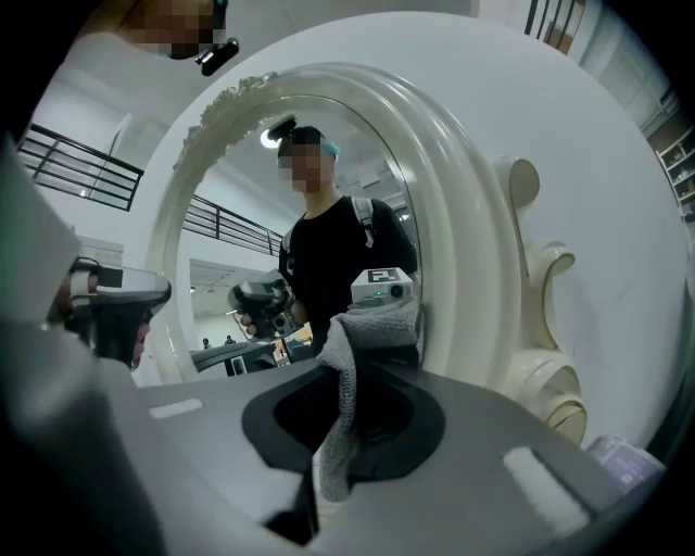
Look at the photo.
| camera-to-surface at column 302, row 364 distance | 8.5 centimeters |
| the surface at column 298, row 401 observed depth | 6.1 centimeters |
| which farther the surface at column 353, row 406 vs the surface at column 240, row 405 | the surface at column 353, row 406 |
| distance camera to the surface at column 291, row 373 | 7.5 centimeters |
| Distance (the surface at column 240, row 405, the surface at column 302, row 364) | 4.2 centimeters |
